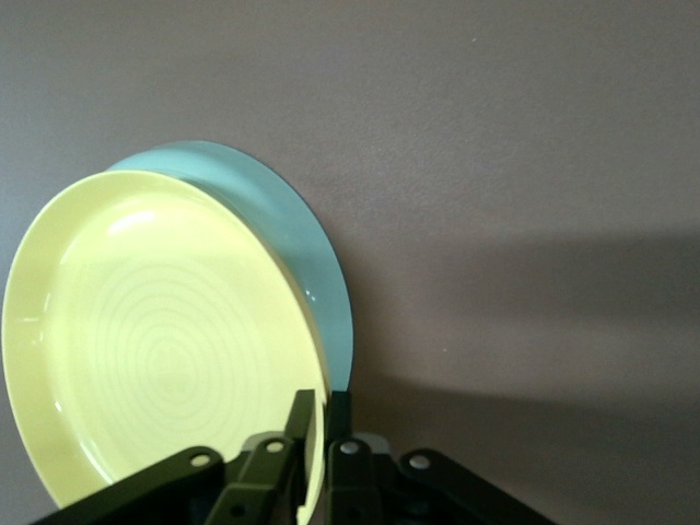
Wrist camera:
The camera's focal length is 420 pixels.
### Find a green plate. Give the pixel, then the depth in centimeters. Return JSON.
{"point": [317, 275], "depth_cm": 18.4}

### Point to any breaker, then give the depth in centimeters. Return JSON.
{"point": null, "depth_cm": null}

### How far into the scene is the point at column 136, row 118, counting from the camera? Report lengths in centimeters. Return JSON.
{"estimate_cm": 21.8}

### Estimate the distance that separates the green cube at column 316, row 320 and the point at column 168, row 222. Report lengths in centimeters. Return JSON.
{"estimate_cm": null}

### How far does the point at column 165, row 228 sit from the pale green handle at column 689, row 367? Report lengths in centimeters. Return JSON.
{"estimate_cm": null}

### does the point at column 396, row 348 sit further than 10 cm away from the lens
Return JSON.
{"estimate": true}

